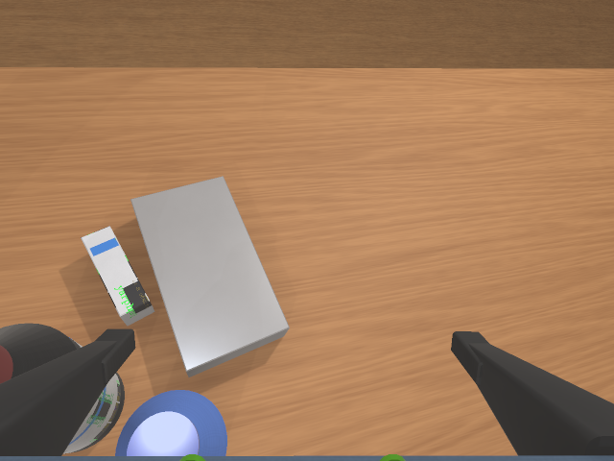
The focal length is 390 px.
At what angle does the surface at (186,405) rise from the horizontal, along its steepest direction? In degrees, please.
About 62°.
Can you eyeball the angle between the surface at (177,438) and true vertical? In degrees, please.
About 90°.
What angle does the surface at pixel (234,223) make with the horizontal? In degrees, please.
About 0°.
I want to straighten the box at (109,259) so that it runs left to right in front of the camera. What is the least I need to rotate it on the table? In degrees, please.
About 55°.
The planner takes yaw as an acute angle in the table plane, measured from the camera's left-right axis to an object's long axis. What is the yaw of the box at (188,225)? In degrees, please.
About 65°.
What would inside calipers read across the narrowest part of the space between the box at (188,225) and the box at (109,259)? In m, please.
About 0.009 meters.
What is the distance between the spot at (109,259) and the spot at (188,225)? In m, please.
About 0.069 meters.
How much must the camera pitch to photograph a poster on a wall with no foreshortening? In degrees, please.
About 60°.
